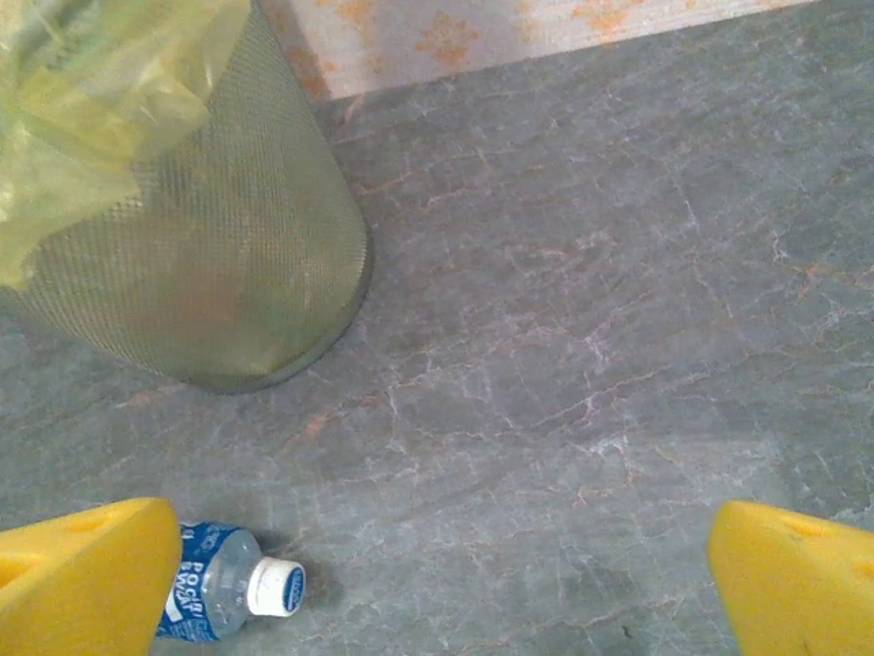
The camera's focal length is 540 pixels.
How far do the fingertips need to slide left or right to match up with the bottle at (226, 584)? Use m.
0.127 m left
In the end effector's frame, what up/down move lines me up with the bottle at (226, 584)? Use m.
0.200 m down
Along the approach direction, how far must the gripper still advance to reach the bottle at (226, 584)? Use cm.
14.3 cm
